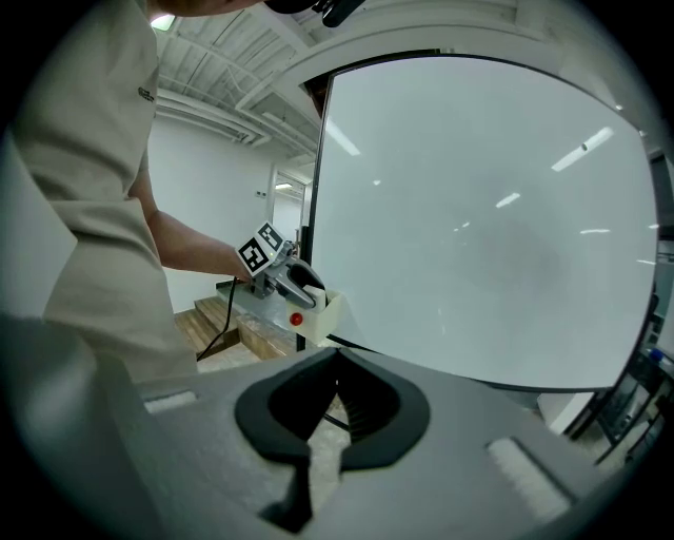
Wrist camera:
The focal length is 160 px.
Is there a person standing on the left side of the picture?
Yes, a person in light-coloured clothing is standing on the left.

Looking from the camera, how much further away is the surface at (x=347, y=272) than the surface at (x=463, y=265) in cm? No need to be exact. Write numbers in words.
Thirteen centimetres

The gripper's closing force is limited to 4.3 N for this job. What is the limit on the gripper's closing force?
4.3 N

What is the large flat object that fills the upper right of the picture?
It is a whiteboard with a dark frame.

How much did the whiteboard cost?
Can't tell from the photo.

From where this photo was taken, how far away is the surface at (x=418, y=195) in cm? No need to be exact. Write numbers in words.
Thirty centimetres

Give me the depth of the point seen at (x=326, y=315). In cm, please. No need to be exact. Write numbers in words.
Thirty-six centimetres

